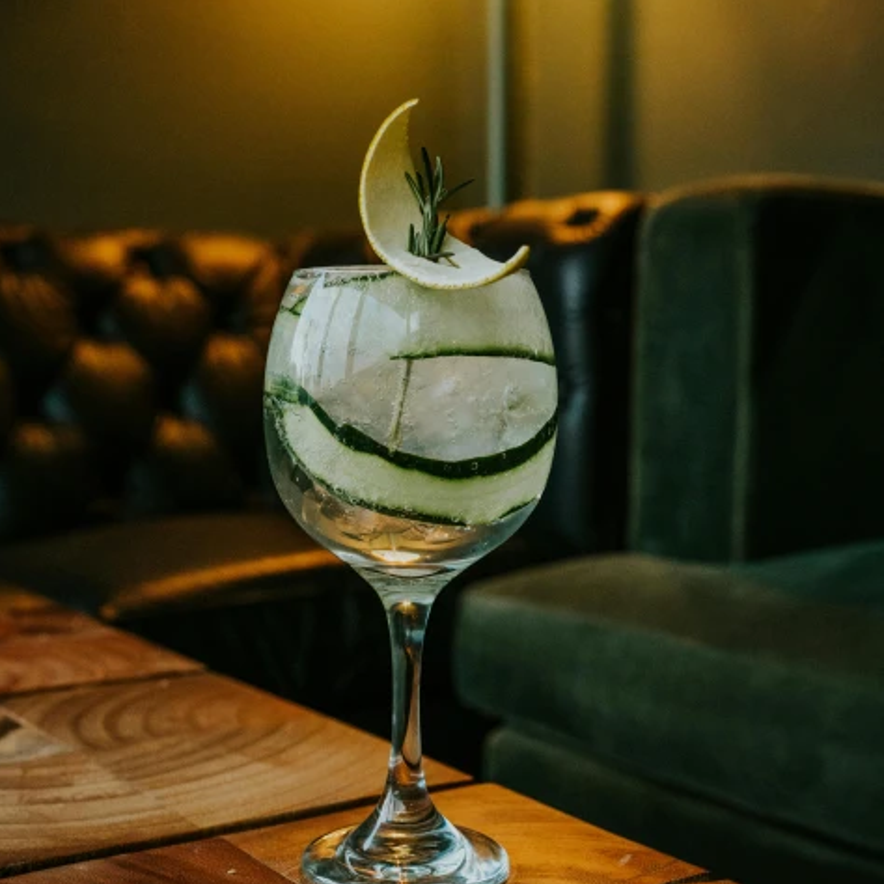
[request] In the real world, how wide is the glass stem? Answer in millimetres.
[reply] 9 mm.
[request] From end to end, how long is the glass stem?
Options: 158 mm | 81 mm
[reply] 81 mm
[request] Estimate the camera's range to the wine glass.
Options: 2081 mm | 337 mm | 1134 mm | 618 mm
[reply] 618 mm
